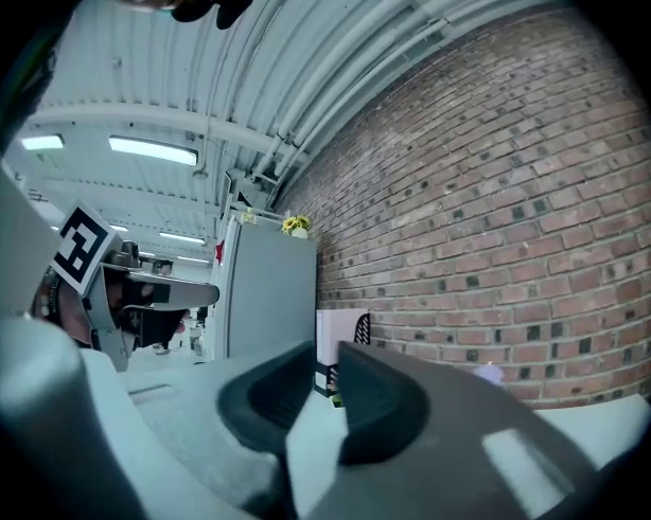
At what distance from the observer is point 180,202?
2501 mm

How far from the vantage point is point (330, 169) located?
1256 millimetres

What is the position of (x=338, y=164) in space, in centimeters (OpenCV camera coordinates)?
(10.5, -75.5, 116.0)

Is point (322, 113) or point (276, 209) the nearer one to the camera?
point (322, 113)

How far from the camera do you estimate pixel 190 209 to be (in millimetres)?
2640

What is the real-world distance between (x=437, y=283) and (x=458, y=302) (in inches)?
3.92

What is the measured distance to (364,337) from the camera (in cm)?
66.3

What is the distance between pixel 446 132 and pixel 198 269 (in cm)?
664.9

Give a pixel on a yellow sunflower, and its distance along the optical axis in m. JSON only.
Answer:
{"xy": [295, 225], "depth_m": 1.044}

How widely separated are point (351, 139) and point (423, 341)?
1.385 meters

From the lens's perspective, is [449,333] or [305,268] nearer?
[449,333]

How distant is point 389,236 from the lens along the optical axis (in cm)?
71.0

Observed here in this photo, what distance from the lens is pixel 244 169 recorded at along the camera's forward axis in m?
2.133

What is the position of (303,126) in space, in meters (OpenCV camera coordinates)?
(-0.193, -1.185, 1.176)

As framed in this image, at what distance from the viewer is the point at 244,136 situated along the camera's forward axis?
1.421 metres

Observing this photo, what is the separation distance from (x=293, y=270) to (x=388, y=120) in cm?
112.8

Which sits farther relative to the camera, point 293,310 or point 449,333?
point 293,310

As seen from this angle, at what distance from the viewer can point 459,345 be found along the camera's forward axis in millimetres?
399
